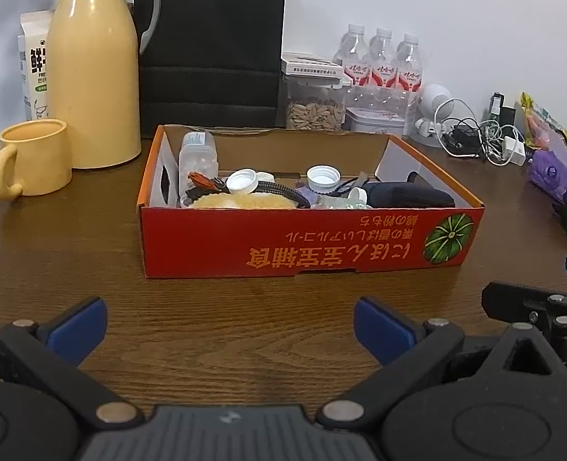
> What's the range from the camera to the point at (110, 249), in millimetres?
349 mm.
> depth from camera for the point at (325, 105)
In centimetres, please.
65.0 cm.
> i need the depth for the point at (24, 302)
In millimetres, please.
265 mm.
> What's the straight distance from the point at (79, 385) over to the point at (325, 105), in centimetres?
64.7 cm.
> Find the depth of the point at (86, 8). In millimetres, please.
398 mm.
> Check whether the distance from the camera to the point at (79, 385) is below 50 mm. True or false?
False.
